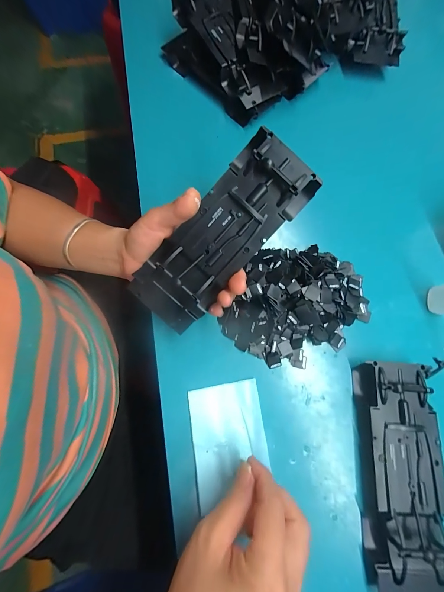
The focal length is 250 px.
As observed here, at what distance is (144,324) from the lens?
1.550ft

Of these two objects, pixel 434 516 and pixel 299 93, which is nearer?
pixel 434 516

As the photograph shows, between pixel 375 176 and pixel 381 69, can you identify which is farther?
pixel 375 176

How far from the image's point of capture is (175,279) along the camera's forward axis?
22.6 centimetres

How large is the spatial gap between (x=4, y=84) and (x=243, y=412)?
1.986m

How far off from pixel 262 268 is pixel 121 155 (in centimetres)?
110.7

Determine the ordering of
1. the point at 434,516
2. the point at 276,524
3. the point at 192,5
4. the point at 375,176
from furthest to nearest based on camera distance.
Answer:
the point at 375,176, the point at 192,5, the point at 434,516, the point at 276,524

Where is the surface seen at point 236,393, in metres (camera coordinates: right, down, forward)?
(0.015, 0.098, 0.268)

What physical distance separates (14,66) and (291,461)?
2.019 metres

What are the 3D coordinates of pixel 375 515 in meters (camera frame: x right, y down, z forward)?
(0.144, 0.201, 0.247)

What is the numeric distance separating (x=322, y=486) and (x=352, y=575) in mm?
65

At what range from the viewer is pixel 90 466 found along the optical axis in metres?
0.362

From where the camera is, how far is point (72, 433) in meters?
0.300

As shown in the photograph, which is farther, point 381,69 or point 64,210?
point 381,69

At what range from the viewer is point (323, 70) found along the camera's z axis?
0.332m

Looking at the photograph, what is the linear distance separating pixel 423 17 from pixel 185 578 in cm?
95.9

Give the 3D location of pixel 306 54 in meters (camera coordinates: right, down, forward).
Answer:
(0.111, -0.319, 0.290)

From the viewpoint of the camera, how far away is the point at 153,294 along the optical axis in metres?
0.246

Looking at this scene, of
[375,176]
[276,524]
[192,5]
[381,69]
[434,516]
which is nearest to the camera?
[276,524]

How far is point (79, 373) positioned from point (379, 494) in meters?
0.341

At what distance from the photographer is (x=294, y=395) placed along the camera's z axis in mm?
273

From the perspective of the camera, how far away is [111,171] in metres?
1.118

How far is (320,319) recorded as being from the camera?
10.70 inches
